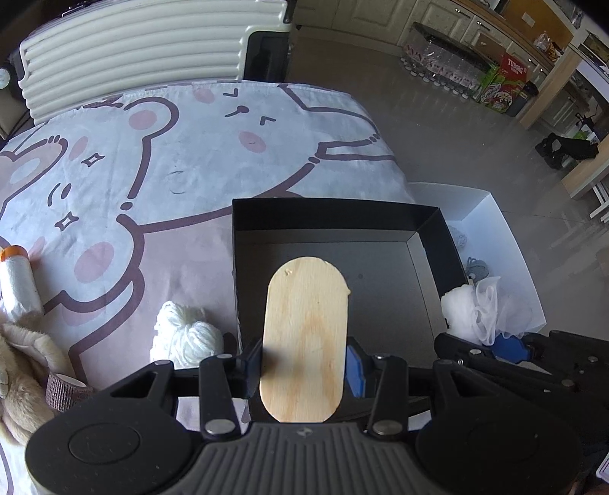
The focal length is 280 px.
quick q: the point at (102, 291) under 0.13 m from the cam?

no

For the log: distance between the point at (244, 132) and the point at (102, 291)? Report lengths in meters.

0.261

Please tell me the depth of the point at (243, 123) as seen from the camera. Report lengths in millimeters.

344

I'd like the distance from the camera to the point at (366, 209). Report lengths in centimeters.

24.6

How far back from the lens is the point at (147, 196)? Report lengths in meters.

0.270

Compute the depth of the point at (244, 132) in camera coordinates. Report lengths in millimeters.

336

